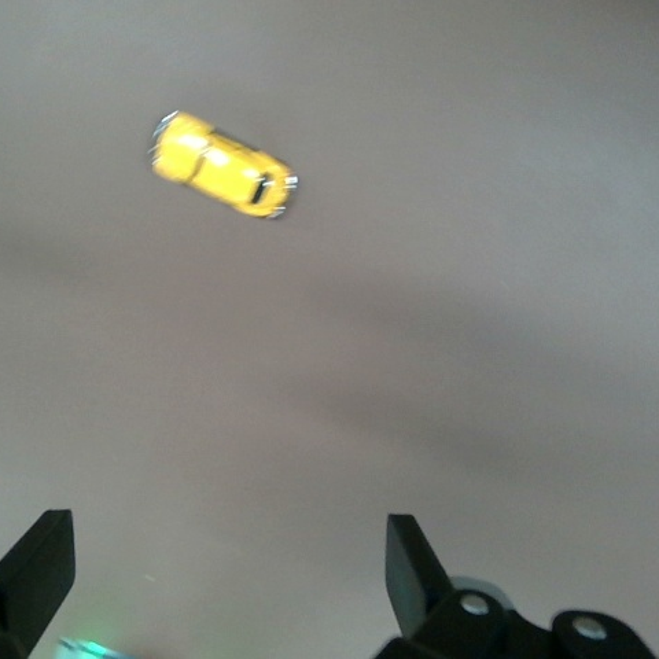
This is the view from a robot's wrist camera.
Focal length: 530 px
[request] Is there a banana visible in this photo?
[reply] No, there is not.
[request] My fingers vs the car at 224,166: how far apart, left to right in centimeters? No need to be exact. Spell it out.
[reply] Two centimetres to the left
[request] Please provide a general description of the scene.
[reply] A yellow toy car rests on a plain grey surface in the upper left part of the view. Two black gripper fingers extend into the bottom of the frame, and part of a teal, glowing object is visible at the lower left edge.
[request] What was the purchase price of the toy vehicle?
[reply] The photo cannot show its price.
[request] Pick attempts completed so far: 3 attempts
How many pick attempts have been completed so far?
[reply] A total of 3 attempts have been completed so far.
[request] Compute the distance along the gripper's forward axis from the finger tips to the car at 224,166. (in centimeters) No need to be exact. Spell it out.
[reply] Twenty-five centimetres
